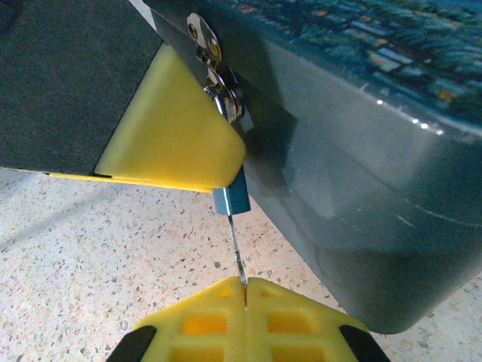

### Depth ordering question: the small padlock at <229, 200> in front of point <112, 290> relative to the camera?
yes

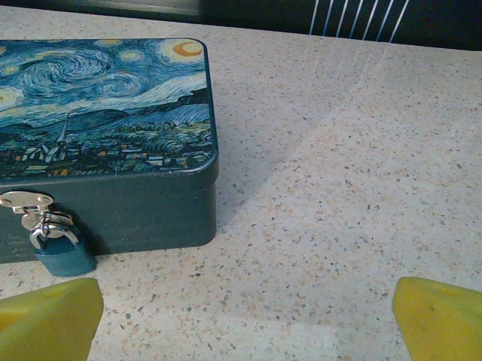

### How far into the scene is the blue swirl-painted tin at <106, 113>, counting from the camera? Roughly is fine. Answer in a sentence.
The depth is 6 in.

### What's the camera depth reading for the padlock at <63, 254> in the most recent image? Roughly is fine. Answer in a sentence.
The camera is 6 in from the padlock at <63, 254> in the most recent image.

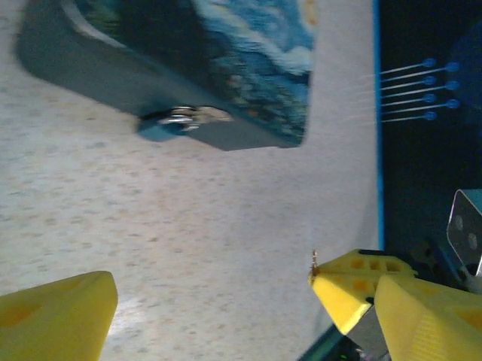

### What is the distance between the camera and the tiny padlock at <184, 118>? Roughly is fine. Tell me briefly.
About 7 in from the camera.

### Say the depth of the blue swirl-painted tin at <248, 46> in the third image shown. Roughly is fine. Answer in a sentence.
The camera is 7 in from the blue swirl-painted tin at <248, 46> in the third image shown.

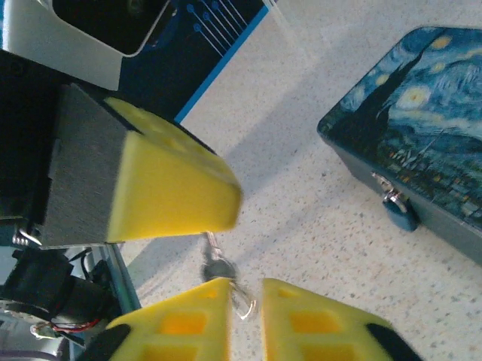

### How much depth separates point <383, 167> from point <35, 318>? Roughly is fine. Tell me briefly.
Roughly 7 in.

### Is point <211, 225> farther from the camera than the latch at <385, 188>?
no

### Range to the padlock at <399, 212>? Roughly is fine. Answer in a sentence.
It's 9 in away.

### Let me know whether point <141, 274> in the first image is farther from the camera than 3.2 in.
yes

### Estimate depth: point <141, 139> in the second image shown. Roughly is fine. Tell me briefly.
Close to 6 in.

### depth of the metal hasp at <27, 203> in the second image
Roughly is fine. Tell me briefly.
About 5 in.

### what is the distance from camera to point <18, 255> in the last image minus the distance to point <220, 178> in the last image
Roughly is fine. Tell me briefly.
Roughly 11 in farther from the camera.

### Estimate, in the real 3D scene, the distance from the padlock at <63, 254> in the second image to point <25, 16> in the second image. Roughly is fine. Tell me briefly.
About 16 in.

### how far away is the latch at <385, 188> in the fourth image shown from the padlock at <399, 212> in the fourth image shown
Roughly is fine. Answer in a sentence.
It's about 1 in.

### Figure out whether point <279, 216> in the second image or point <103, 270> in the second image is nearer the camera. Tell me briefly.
point <103, 270> in the second image

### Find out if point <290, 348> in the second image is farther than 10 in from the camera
no

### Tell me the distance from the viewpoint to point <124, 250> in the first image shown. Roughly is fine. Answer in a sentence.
That's 8 in.

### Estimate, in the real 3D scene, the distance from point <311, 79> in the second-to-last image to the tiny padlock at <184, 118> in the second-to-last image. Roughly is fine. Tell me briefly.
About 11 in apart.

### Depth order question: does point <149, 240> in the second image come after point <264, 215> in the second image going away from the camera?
no

